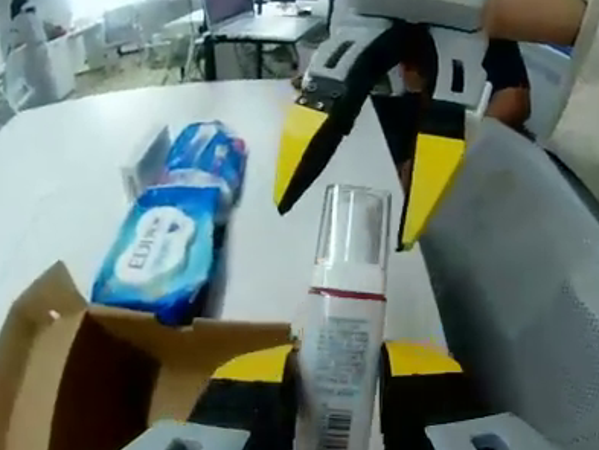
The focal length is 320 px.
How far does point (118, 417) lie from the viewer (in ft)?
0.622

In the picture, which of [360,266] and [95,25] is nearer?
[360,266]

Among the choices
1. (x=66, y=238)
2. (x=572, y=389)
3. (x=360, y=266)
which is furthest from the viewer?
(x=66, y=238)

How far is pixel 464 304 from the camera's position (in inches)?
12.22

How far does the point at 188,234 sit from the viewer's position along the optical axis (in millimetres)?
315

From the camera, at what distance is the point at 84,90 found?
308.1 centimetres

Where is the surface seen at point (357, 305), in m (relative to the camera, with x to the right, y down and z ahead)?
(0.019, 0.027, 0.105)

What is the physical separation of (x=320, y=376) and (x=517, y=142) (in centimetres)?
29.5

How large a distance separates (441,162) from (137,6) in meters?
4.909

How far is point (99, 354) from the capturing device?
0.192 metres

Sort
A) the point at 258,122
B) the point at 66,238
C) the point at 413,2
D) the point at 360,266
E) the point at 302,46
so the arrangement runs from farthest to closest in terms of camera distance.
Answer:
the point at 302,46, the point at 258,122, the point at 66,238, the point at 413,2, the point at 360,266

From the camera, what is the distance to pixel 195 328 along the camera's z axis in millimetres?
191

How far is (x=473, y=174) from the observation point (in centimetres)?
31.5

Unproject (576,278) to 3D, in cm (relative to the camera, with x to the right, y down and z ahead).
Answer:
(22.1, 4.9, 18.6)

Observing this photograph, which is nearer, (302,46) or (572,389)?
(572,389)

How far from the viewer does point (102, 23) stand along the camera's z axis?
3.295 metres

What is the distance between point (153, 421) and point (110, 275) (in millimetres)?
140

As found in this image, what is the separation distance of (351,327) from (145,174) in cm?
36.9

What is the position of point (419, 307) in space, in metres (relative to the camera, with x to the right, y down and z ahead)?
(0.116, 0.082, 0.293)

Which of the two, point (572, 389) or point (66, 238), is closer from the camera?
point (572, 389)

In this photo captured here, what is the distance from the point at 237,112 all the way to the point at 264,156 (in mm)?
186

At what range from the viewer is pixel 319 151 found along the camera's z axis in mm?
141

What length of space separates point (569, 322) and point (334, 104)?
0.807 feet
